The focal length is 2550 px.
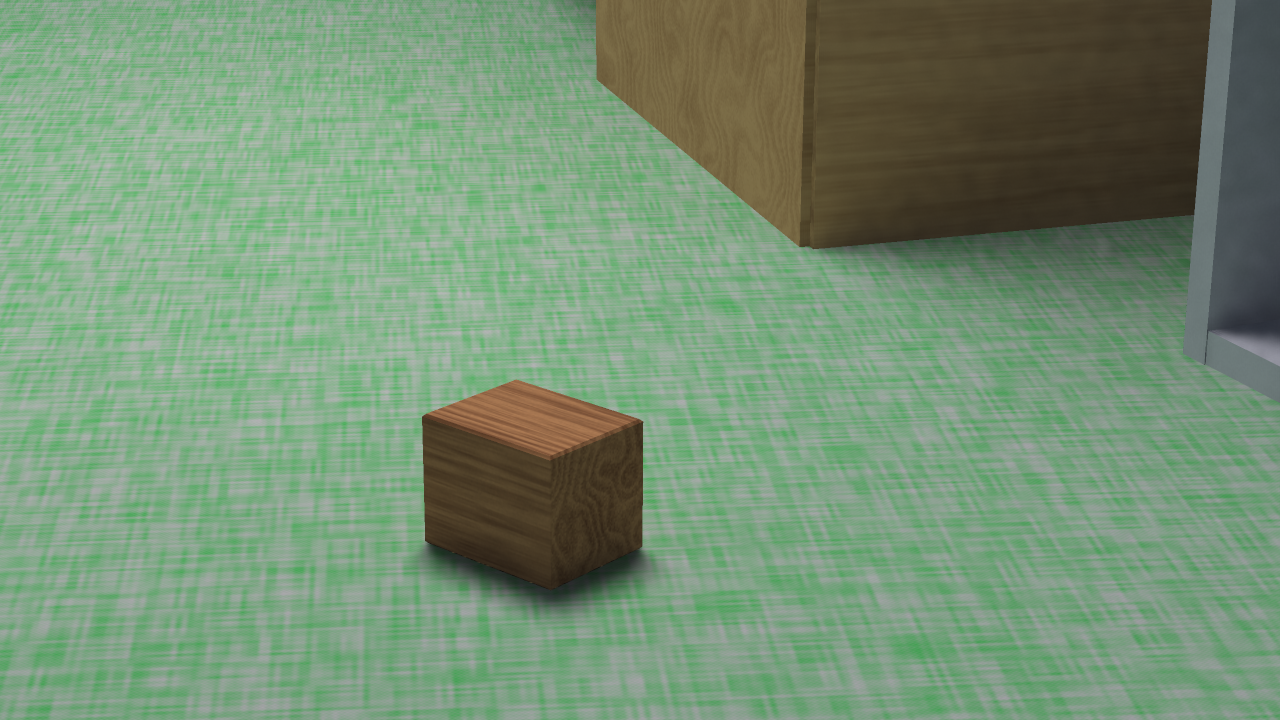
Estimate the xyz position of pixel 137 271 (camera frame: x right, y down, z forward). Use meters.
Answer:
(-0.166, -0.029, 0.845)

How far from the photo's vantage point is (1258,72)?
2.428 ft

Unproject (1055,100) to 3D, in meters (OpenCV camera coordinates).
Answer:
(0.143, -0.089, 0.881)

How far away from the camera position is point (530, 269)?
33.45 inches

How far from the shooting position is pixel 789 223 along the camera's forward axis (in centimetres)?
88.2

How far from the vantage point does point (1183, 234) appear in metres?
0.89

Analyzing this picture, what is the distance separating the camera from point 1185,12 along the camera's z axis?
884mm

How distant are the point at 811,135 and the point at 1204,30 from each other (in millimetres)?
147

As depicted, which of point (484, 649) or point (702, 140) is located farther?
point (702, 140)

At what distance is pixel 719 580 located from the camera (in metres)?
0.62

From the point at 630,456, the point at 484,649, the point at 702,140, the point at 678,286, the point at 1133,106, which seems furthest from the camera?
the point at 702,140

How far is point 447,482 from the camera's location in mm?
629

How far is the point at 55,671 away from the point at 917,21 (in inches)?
15.90

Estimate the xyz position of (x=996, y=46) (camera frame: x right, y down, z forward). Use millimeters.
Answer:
(121, -106, 867)

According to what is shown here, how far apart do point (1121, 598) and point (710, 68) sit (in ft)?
1.26

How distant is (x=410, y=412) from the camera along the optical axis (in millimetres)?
726

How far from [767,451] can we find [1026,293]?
0.16 m

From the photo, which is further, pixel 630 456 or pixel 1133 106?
pixel 1133 106

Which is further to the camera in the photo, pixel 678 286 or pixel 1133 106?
pixel 1133 106

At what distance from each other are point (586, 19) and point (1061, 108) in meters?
0.38

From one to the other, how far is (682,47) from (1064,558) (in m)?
0.39

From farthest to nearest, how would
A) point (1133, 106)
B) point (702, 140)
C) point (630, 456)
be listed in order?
1. point (702, 140)
2. point (1133, 106)
3. point (630, 456)

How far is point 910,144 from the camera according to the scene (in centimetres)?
87.0
